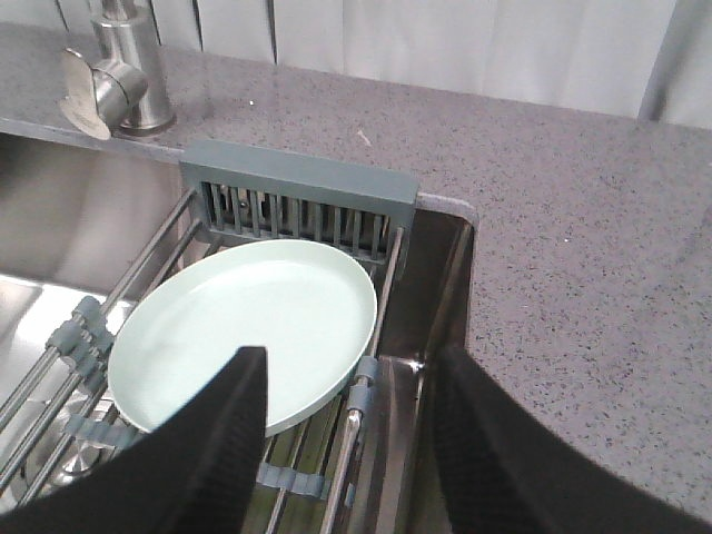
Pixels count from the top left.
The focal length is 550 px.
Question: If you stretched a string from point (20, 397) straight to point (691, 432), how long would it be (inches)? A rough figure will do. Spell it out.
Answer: fourteen inches

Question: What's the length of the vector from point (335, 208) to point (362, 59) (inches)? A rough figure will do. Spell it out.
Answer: eight inches

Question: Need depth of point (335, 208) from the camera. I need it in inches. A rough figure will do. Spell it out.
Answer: seventeen inches

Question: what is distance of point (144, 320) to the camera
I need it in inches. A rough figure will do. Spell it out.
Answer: sixteen inches

